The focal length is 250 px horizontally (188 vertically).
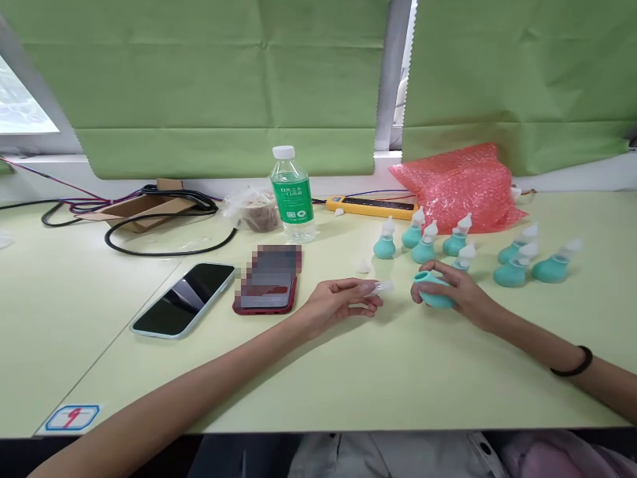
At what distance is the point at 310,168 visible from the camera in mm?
601

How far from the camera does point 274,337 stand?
271mm

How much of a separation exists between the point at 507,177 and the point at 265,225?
50.7 centimetres

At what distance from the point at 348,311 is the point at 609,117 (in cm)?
87.2

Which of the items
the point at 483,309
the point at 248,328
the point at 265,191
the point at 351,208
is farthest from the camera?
the point at 351,208

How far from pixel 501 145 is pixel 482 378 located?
0.62m

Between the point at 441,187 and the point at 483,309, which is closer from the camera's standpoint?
the point at 483,309

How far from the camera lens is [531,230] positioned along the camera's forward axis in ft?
1.19

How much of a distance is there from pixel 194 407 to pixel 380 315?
8.90 inches

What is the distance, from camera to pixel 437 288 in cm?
26.0

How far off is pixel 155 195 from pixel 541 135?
965 mm

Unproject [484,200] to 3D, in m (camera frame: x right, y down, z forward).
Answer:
(0.329, -0.102, 0.473)

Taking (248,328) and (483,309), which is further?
(248,328)

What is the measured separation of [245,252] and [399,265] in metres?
0.27

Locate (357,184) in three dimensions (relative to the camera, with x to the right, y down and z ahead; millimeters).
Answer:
(107, -198, 661)

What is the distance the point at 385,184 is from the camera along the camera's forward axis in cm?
64.8

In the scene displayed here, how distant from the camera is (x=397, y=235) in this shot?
501 mm

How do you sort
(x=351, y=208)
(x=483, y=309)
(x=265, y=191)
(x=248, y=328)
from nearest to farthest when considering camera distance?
(x=483, y=309) → (x=248, y=328) → (x=265, y=191) → (x=351, y=208)

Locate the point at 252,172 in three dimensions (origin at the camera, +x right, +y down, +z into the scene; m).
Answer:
(-0.165, -0.223, 0.634)

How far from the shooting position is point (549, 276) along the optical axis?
0.36m

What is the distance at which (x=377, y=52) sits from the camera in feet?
1.52

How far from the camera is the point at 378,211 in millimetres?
538

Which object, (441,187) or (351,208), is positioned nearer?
(441,187)
